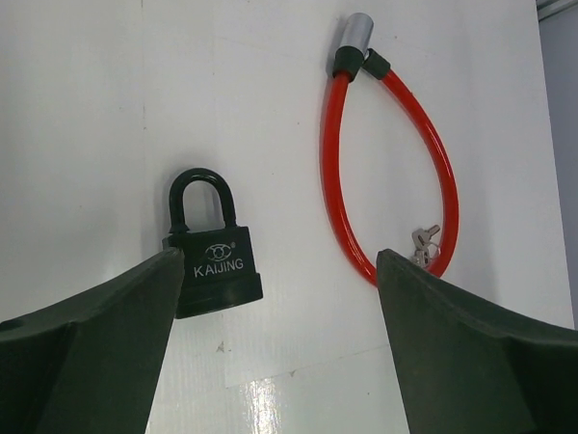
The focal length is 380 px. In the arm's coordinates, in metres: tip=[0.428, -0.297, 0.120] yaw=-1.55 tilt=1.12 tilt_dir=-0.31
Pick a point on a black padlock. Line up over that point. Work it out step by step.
Black padlock: pixel (222, 278)
Spot straight below the gripper: (200, 259)
Error right in the image: about 0.013 m
Error up in the image: about -0.011 m
Image right, in the arm's axes = (cos(yaw), sin(yaw)) = (cos(-1.55), sin(-1.55)) = (0.021, -1.000)
Image up, in the arm's axes = (-sin(yaw), cos(yaw)) = (1.000, 0.021)
Move = error right * image right + error up * image up = 0.013 * (0.021, -1.000) + (-0.011) * (1.000, 0.021) = (-0.011, -0.013) m
Goal = tip + move = (0.428, -0.297) + (-0.011, -0.013) = (0.417, -0.310) m
Distance to move = sqrt((-0.011)^2 + (-0.013)^2) = 0.017 m
Lined up before moving (within 0.02 m)? 0.017 < 0.02, so yes
